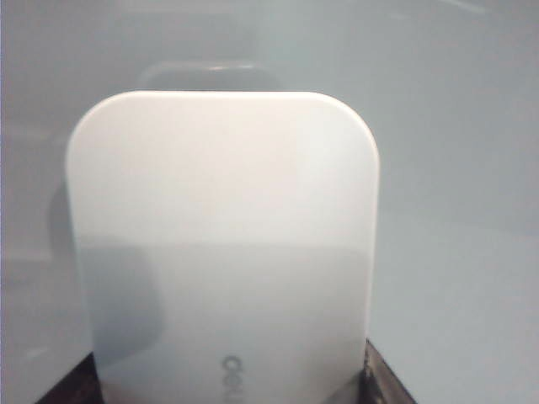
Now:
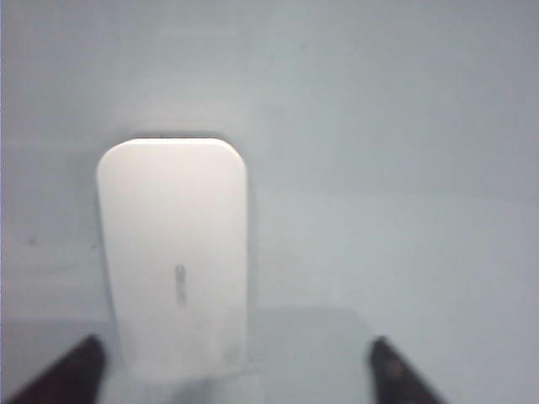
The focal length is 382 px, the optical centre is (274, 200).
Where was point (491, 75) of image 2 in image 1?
out of view
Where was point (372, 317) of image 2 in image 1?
out of view
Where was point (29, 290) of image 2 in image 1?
out of view
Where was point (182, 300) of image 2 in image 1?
out of view
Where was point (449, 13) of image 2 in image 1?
out of view
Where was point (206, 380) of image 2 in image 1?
out of view
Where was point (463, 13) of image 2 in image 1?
out of view
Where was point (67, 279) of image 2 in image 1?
out of view
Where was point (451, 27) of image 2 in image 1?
out of view
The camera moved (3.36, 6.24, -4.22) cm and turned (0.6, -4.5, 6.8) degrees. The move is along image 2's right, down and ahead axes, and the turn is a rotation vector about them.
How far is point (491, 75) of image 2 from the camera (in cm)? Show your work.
Same point in image 1: out of view, so can't triangulate
Estimated depth ≈ 19.8 cm
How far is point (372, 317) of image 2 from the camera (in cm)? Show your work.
Same point in image 1: out of view, so can't triangulate
Estimated depth ≈ 24.1 cm
